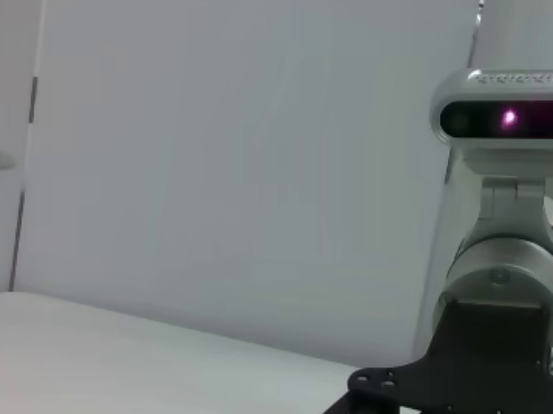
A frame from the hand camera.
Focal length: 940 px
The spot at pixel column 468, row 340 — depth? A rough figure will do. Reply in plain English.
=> In camera coordinates, the spot at pixel column 468, row 340 has a depth of 0.41 m.
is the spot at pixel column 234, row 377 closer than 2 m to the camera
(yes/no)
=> Yes.
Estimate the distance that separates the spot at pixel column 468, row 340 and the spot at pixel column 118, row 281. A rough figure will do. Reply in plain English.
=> The distance from the spot at pixel column 468, row 340 to the spot at pixel column 118, row 281 is 0.56 m.
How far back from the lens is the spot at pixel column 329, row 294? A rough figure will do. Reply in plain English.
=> The spot at pixel column 329, row 294 appears at a camera distance of 0.88 m.
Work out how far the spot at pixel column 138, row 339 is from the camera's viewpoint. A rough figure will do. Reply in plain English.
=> The camera depth at the spot at pixel column 138, row 339 is 0.83 m.
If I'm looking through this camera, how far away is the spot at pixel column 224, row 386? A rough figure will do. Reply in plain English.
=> The spot at pixel column 224, row 386 has a depth from the camera of 0.74 m.
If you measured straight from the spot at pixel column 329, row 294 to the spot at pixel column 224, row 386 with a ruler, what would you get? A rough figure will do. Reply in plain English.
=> Measured point to point, the spot at pixel column 329, row 294 and the spot at pixel column 224, row 386 are 0.18 m apart.
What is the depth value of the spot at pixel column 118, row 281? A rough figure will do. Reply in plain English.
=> Relative to the camera, the spot at pixel column 118, row 281 sits at a depth of 0.91 m.
